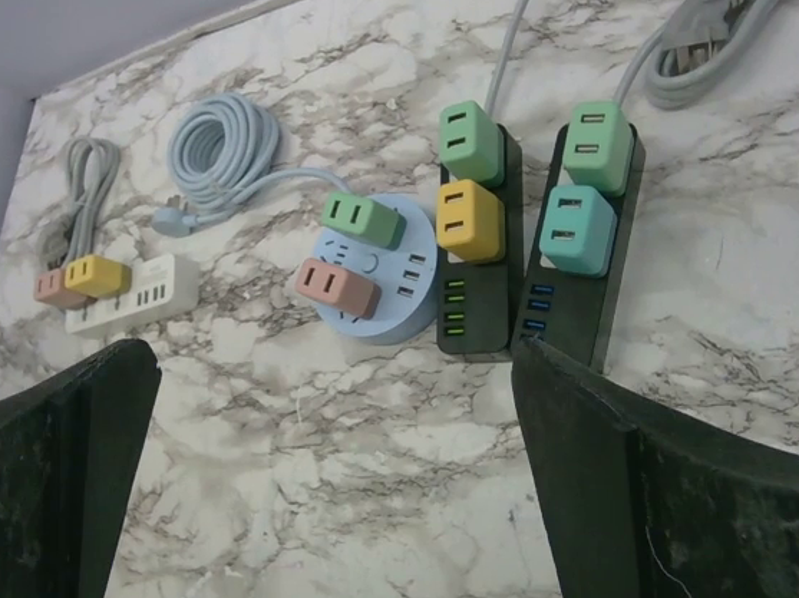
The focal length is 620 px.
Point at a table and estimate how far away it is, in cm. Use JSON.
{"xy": [745, 400], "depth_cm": 33.0}
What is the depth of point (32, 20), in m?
0.735
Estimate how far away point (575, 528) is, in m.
0.109
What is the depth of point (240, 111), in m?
0.556
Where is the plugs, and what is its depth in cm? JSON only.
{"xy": [469, 142], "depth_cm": 37.4}
